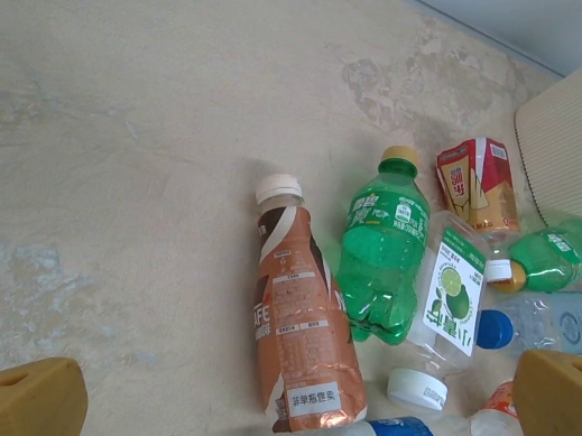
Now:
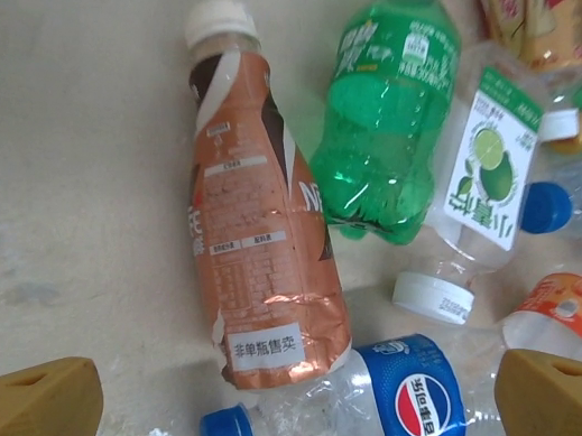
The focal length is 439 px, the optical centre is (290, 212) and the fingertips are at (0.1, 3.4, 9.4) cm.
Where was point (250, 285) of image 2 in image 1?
[305, 354]
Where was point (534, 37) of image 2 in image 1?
[476, 209]
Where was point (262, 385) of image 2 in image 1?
[311, 426]
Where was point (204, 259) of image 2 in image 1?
[269, 339]
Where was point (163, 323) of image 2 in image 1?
[225, 392]
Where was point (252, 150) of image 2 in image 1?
[306, 268]
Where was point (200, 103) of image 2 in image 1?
[267, 237]
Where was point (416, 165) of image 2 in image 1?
[405, 287]
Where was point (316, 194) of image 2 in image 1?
[343, 300]
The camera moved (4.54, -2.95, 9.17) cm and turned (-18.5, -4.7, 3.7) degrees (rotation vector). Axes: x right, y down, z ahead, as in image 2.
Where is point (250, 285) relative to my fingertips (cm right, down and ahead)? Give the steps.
Same point in image 1: (305, 354)
Lens distortion: small
Corrected for the turn = (305, 354) rotated by (18.5, 4.7, -3.7) degrees = (344, 206)
Disparity in x = 344 - 250 = 94 px
Pixels from centre = 344 - 290 = 54 px
Depth = (focal length * move right - pixels from centre * move ahead) / disparity = (439 * 4.54 - 54 * 9.17) / 94 = (1993.06 - 495.18) / 94 = 1497.88 / 94 = 15.9 cm
Right of the camera = (x - centre x) * depth / focal length = (250 - 290) * 15.9 / 439 = -1.4 cm
Down from the camera = (y - centre y) * depth / focal length = (285 - 212) * 15.9 / 439 = 2.6 cm
From the fingertips = (right, down, depth) - fingertips = (-1.4, 2.6, 15.9) - (0.1, 3.4, 9.4) = (-1.5, -0.8, 6.5) cm
Would the fingertips close on that exact spot? no
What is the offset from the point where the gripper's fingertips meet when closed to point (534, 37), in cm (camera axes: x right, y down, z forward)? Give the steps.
Same point in image 1: (476, 209)
Lens distortion: small
Corrected for the turn = (476, 209) rotated by (18.5, 4.7, -3.7) degrees = (528, 44)
Disparity in y = 44 - 37 = 7 px, too small to triangulate
Depth: about 26.5 cm
Right of the camera: about 14.9 cm
Down from the camera: about -10.7 cm
From the fingertips = (right, down, depth) - fingertips = (14.9, -10.7, 26.5) - (0.1, 3.4, 9.4) = (14.8, -14.1, 17.1) cm
Would the fingertips close on that exact spot? no
